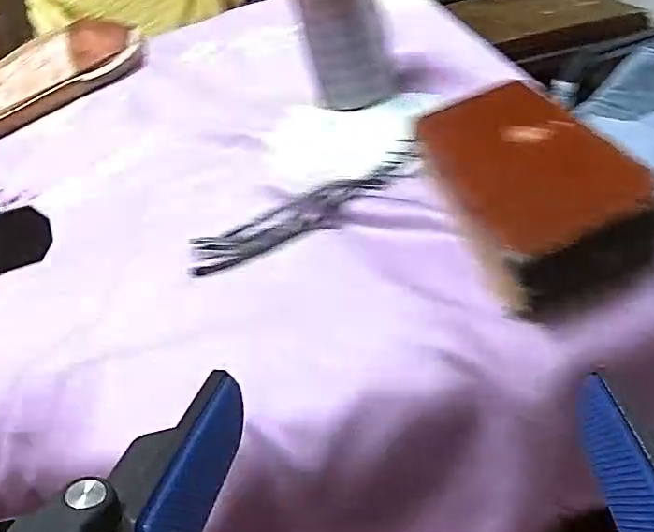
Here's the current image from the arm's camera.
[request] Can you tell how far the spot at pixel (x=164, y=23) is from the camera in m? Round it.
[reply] I'd say 1.48m.
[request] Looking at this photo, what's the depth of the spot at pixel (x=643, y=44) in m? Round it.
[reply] The camera is 0.87m from the spot at pixel (x=643, y=44).
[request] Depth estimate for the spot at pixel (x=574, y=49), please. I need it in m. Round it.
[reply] Depth: 1.30m.
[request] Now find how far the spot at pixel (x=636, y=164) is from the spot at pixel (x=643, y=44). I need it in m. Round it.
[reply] I'd say 0.86m.
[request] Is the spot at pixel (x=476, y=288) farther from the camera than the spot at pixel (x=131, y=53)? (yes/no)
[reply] no
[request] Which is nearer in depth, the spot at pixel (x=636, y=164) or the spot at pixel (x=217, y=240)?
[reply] The spot at pixel (x=636, y=164).
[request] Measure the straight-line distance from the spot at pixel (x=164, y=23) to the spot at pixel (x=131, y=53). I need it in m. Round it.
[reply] They're about 0.71m apart.
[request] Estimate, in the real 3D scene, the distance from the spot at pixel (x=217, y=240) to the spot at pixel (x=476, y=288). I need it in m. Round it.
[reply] About 0.18m, straight-line.
